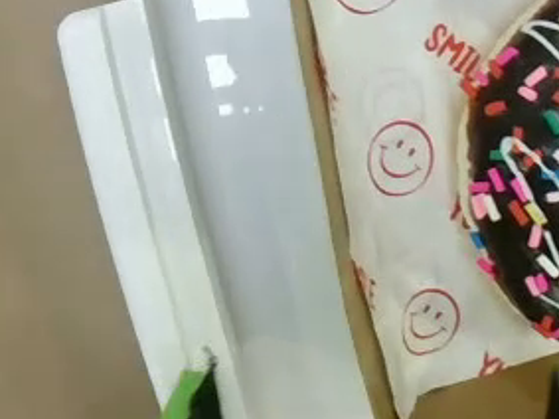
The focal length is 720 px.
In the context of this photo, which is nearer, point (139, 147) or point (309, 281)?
point (139, 147)

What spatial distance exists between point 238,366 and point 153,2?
0.09 metres

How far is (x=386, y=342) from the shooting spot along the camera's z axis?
18.1 cm

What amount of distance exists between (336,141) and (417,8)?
37 millimetres

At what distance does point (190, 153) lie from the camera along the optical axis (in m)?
0.16

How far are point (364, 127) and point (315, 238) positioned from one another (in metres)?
0.03

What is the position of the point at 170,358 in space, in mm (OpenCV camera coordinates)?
(-25, 34, 162)

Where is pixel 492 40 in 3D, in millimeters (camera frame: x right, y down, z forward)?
(52, -41, 166)

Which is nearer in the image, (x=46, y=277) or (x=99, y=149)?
(x=99, y=149)

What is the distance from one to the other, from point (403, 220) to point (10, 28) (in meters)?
0.11

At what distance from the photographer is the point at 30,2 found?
16.6 centimetres

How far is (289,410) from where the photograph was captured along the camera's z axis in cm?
18.2

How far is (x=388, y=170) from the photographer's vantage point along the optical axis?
0.562 feet

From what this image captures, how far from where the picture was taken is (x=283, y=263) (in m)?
0.17

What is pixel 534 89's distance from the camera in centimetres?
13.6

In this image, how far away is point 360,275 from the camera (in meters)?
0.17

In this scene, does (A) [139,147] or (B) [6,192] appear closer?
(A) [139,147]

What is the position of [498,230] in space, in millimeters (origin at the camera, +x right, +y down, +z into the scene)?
(46, 4, 145)

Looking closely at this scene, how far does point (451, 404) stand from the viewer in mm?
182

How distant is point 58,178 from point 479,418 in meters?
0.12

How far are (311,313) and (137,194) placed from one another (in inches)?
2.16
